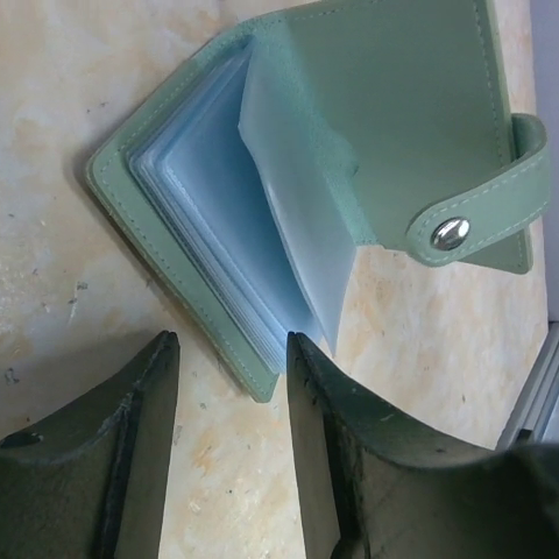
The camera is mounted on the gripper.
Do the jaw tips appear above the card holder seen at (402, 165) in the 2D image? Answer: no
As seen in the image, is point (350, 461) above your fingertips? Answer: no
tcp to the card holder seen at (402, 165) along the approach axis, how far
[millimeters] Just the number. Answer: 54
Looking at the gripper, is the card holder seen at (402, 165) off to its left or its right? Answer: right
